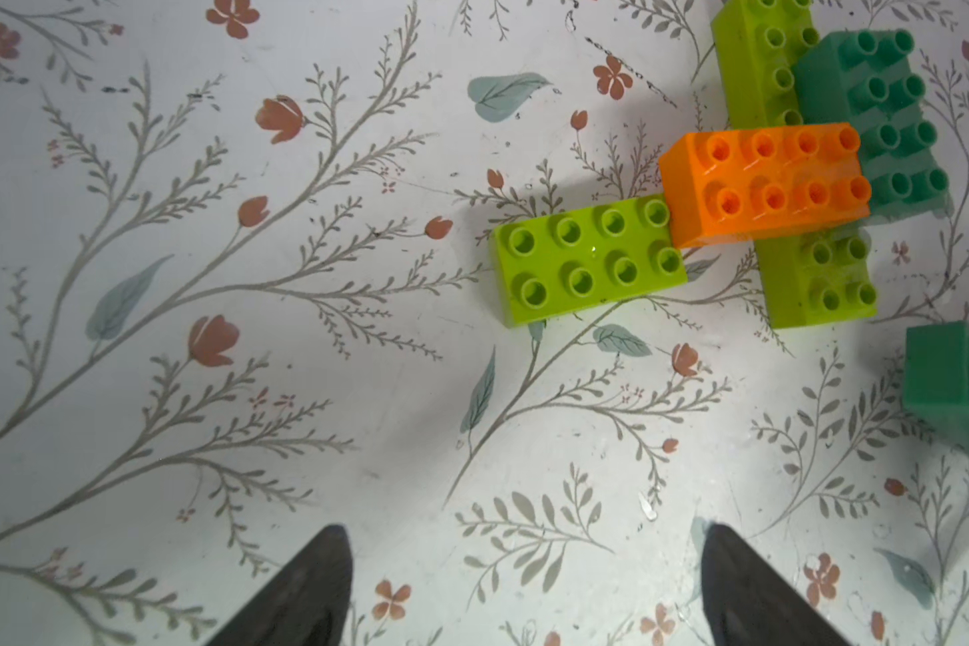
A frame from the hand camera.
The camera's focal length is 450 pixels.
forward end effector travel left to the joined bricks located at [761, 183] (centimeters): 9.1
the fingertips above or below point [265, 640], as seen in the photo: above
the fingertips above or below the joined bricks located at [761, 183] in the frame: below
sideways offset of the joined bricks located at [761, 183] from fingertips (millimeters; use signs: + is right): +78
